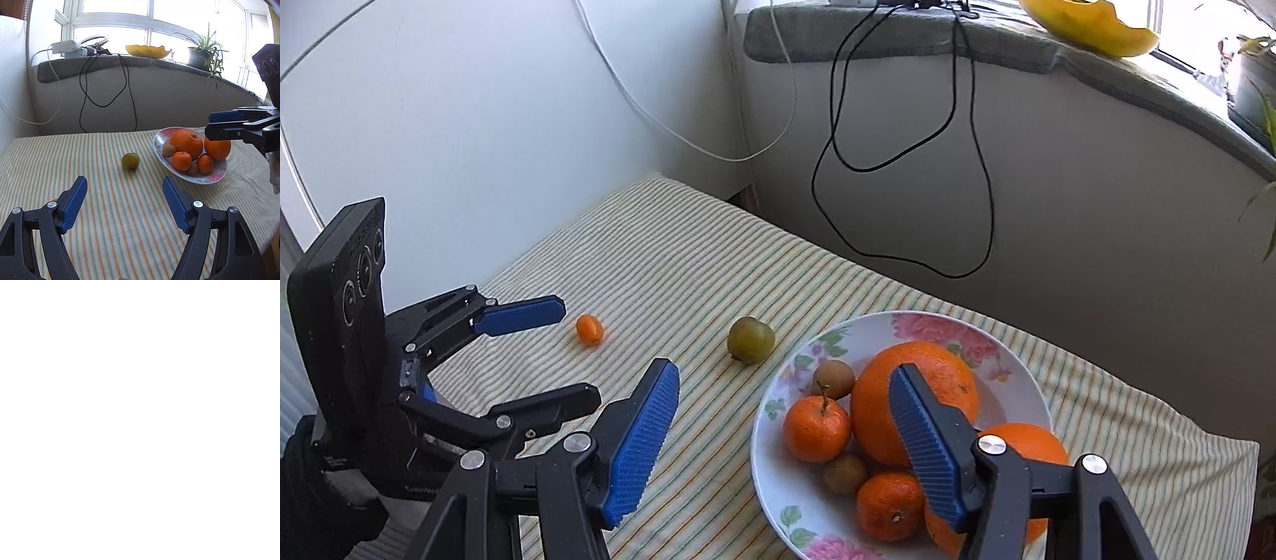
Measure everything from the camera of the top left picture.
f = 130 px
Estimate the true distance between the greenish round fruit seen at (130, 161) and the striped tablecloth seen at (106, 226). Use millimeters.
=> The distance is about 118 mm.
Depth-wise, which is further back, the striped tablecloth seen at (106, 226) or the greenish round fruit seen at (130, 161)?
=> Probably the greenish round fruit.
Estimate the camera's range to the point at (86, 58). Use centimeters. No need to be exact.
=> Roughly 36 cm from the viewpoint.
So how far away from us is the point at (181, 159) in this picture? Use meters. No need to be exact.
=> 0.22 m or so.
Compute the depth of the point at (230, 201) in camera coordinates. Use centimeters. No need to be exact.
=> I'd say 20 cm.
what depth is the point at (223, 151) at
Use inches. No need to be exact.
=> The depth is 9 in.
